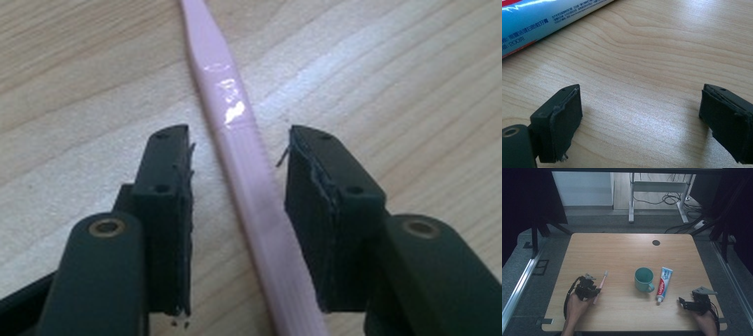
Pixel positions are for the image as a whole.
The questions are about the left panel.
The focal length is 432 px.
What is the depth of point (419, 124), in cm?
13.5
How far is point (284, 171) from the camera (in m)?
0.128
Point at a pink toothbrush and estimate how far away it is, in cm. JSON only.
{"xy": [243, 160], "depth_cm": 12.3}
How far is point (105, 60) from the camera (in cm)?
13.0
